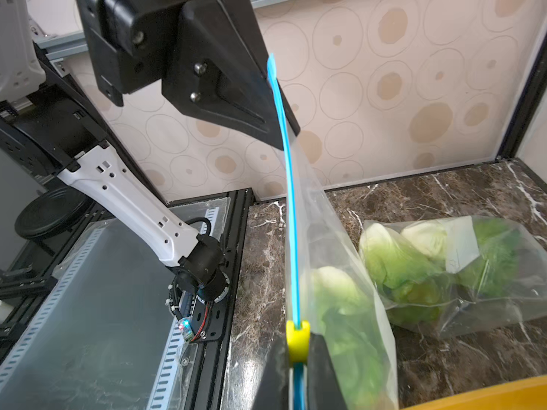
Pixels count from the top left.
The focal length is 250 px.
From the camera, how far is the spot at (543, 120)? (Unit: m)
0.524 meters
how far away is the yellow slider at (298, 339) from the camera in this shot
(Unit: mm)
83 millimeters
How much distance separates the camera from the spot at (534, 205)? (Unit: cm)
48.5 centimeters
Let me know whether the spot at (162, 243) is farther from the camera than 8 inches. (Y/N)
Y
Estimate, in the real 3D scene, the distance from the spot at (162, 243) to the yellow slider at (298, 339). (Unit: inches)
15.0 inches
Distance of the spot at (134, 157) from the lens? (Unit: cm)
72.7 centimeters
